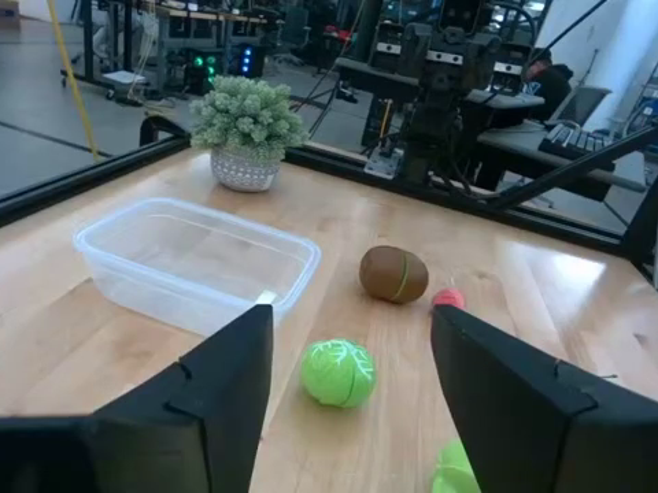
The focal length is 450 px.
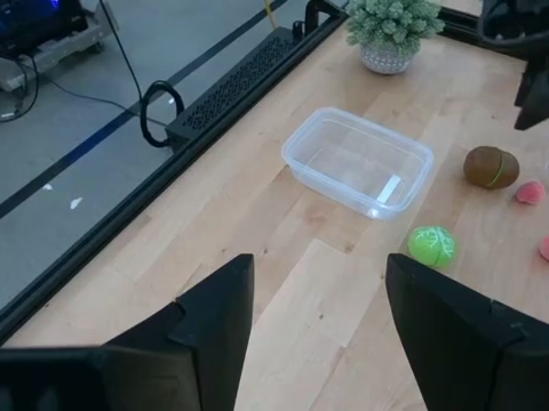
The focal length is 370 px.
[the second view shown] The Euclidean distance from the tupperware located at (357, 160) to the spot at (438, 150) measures 0.4 feet.
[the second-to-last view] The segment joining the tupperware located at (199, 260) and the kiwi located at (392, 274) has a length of 0.6 feet.
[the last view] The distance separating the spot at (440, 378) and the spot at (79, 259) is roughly 1.4 feet.
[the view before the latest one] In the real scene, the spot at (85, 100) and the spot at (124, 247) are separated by 13.1 feet, point to point.
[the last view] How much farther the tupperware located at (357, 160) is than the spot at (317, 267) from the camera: 0.3 feet.
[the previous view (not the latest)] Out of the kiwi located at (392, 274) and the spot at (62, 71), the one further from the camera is the spot at (62, 71).
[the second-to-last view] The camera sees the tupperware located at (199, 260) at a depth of 1.4 feet.
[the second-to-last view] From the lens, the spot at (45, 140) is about 8.6 feet away.
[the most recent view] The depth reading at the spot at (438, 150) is 1.7 feet.
